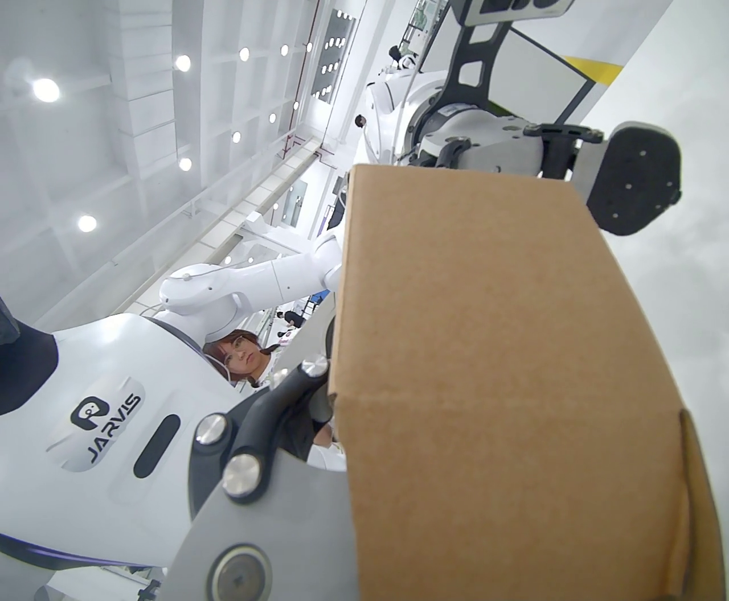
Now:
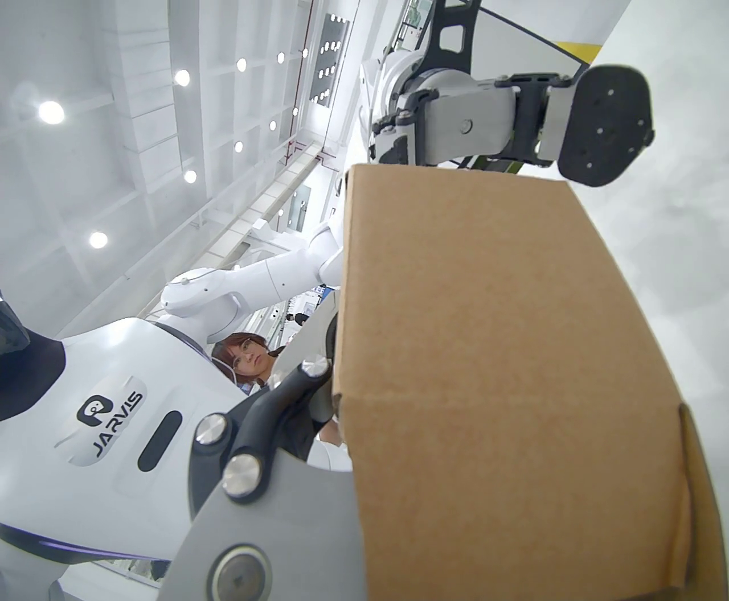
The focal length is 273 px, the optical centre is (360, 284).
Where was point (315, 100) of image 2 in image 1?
[317, 95]
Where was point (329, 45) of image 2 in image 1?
[334, 41]
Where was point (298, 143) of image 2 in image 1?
[297, 138]
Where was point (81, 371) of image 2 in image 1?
[74, 369]
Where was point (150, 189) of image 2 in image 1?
[143, 175]
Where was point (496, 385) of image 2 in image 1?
moved
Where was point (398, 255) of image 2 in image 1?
moved
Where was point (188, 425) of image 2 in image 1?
[187, 428]
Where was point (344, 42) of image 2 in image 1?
[349, 40]
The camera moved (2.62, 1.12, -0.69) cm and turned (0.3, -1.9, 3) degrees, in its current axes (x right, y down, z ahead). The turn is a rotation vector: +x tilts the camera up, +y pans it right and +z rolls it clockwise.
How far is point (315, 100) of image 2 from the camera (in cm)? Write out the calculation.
In image 1: (317, 95)
Lens distortion: small
Without the rotation = (317, 95) rotated by (-0.3, 1.9, -3) degrees = (317, 100)
Disparity in x = 317 - 315 = 2 px, too small to triangulate
Depth: about 592.7 cm
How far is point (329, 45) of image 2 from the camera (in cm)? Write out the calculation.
In image 1: (334, 41)
Lens distortion: too large to triangulate
Depth: about 523.1 cm
